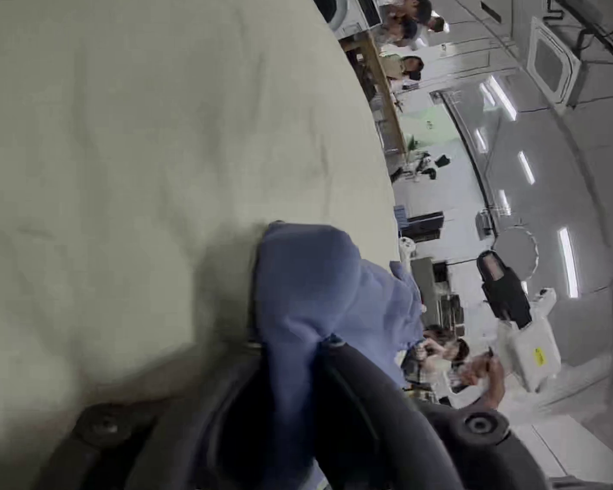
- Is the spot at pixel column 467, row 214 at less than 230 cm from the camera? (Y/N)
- N
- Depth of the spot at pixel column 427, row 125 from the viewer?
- Looks like 4.593 m.
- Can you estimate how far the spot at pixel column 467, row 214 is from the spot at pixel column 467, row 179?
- Roughly 0.770 m in a straight line.
